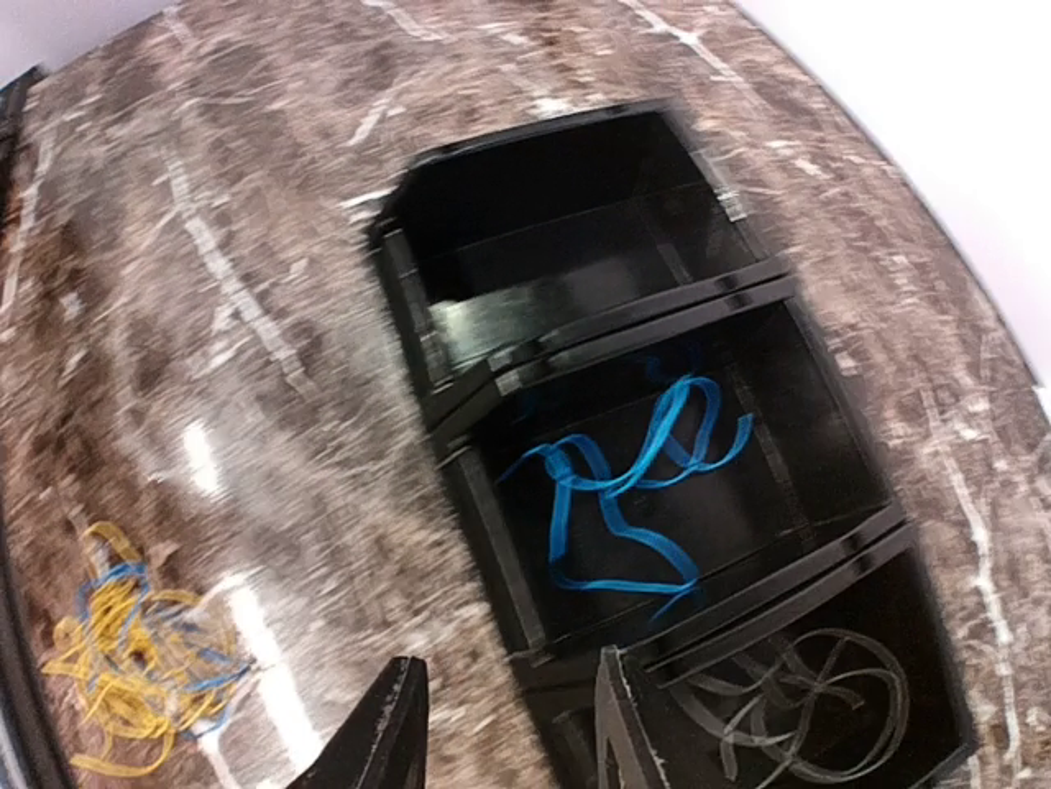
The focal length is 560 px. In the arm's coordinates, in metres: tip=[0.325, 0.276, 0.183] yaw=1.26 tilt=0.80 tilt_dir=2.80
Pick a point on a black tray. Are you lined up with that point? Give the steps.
Black tray: at (534, 239)
Spot straight below the gripper: (504, 633)
Offset right in the image: about 0.019 m
Offset up in the image: about 0.215 m
Image right, in the arm's axes = (cos(yaw), sin(yaw)) = (cos(1.26), sin(1.26)) = (0.306, 0.952)
Image up, in the arm's axes = (-sin(yaw), cos(yaw)) = (-0.952, 0.306)
Move = offset right * image right + offset up * image up = 0.019 * (0.306, 0.952) + 0.215 * (-0.952, 0.306) = (-0.199, 0.084) m
Goal = tip + move = (0.325, 0.276) + (-0.199, 0.084) = (0.126, 0.360) m
Distance to move = sqrt((-0.199)^2 + 0.084^2) = 0.216 m
Lined up (within 0.02 m)? 0.216 >= 0.02, so no
